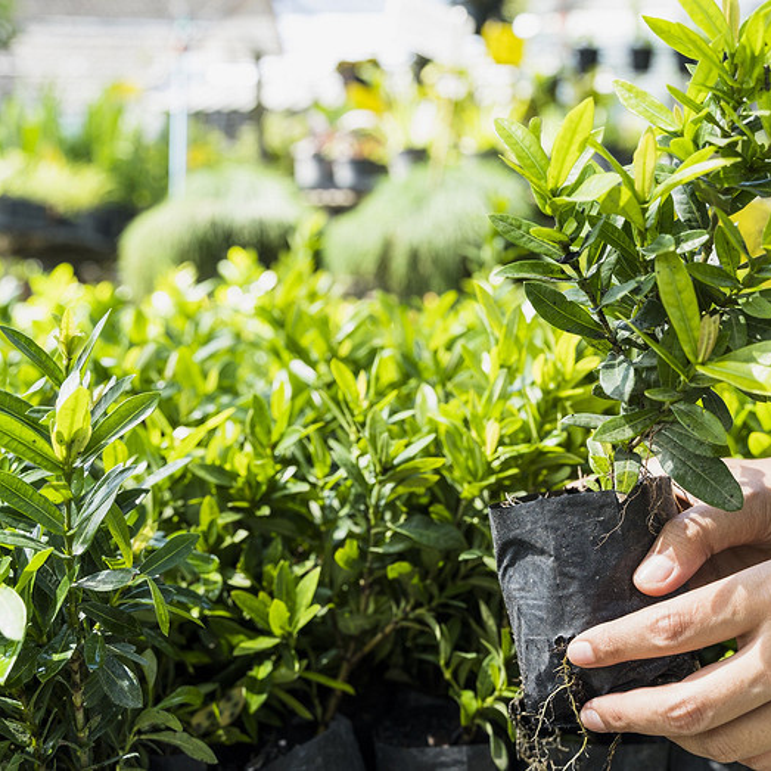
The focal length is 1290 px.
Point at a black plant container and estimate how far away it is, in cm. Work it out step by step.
Position in the image: (578, 593)
Edges: (555, 731), (593, 493)
Apparent size = √((593 - 555)² + (731 - 493)²) = 241 px
Physical size ≈ 11.0 cm
Depth = focal length · physical size / apparent size = 1290 · 11.0 / 241 = 58.9 cm
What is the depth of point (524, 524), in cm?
59.0
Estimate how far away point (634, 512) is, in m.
0.59
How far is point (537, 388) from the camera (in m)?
0.73
